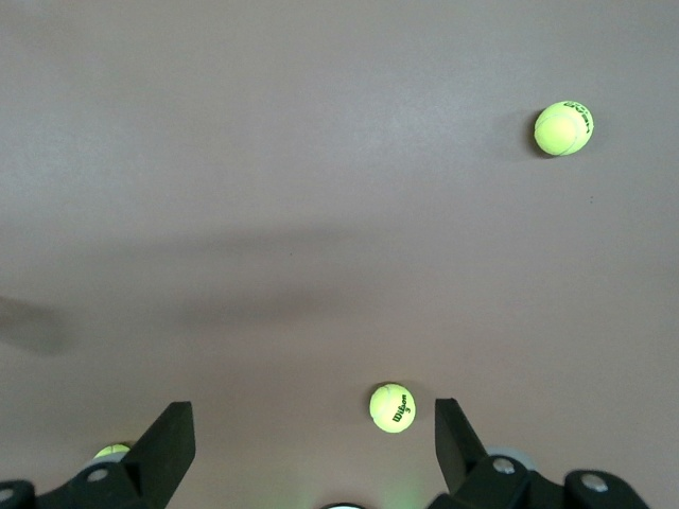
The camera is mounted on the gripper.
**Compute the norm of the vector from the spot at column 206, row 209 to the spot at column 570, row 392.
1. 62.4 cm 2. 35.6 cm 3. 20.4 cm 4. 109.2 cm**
1. 62.4 cm

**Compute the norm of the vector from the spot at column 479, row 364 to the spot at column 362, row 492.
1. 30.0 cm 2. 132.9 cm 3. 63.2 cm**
1. 30.0 cm

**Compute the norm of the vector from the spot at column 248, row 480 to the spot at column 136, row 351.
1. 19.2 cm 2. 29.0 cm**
2. 29.0 cm

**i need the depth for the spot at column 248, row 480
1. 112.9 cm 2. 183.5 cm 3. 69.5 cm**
3. 69.5 cm

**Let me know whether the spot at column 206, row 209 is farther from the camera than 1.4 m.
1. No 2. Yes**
1. No

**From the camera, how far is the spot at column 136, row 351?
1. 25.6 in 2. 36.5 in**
1. 25.6 in

